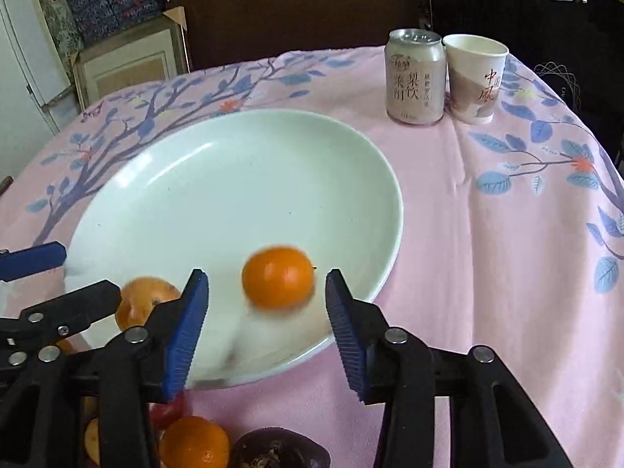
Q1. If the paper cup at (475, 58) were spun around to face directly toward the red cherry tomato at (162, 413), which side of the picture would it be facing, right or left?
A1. left

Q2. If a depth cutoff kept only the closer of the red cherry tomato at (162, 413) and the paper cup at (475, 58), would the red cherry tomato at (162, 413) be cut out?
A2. no

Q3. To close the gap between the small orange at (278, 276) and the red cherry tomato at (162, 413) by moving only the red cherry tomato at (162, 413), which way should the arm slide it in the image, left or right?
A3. right

